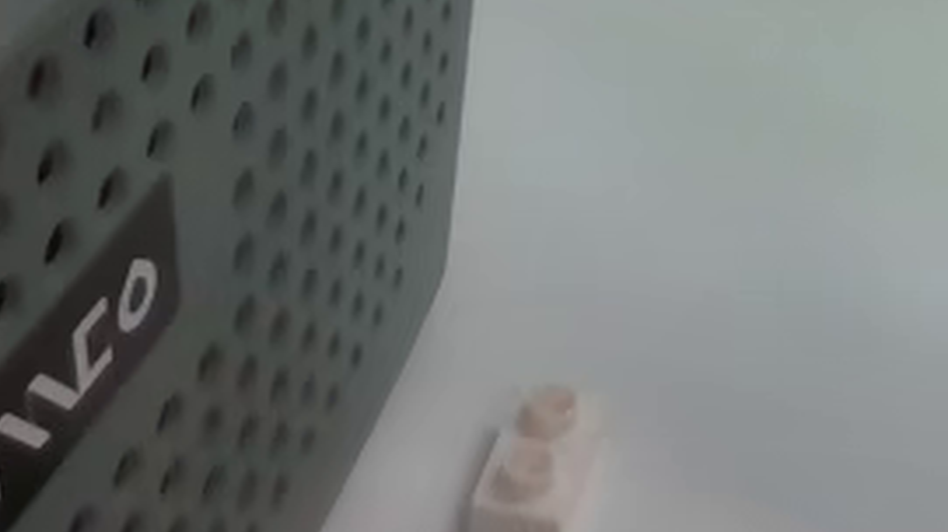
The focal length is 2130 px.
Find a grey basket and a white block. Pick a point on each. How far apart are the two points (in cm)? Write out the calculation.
Grey basket: at (22, 306), depth ≈ 21.6 cm
White block: at (529, 498), depth ≈ 35.1 cm
Offset across the image ≈ 6.5 cm
Depth offset = 35.1 − 21.6 = 13.5 cm
Total distance = √(offset across the image² + depth offset²) = √(6.5² + 13.5²) = 15.0 cm
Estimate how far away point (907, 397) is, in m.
0.395
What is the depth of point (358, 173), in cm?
31.1
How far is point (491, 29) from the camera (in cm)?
48.5
